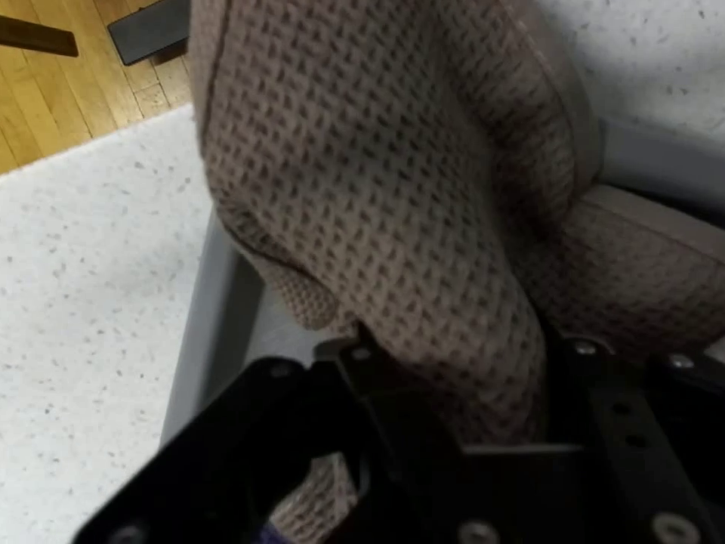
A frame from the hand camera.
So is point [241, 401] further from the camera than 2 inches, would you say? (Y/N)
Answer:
Y.
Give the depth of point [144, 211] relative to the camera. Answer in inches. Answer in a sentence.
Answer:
Point [144, 211] lies at roughly 7.6 inches from the camera.
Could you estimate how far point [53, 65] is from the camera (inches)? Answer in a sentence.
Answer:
Point [53, 65] sits 41.2 inches from the camera.
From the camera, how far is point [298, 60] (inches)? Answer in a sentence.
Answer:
The distance from the camera to point [298, 60] comes out to 4.9 inches.
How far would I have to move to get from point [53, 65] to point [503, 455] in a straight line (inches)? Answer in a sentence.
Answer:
The estimated distance from point [503, 455] to point [53, 65] is 48.0 inches.
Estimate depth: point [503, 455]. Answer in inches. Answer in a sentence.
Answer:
From the lens, point [503, 455] is about 3.7 inches away.
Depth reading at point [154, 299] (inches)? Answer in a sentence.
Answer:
The distance from the camera to point [154, 299] comes out to 8.0 inches.
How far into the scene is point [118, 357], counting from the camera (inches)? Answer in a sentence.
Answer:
The range from the camera to point [118, 357] is 8.3 inches.
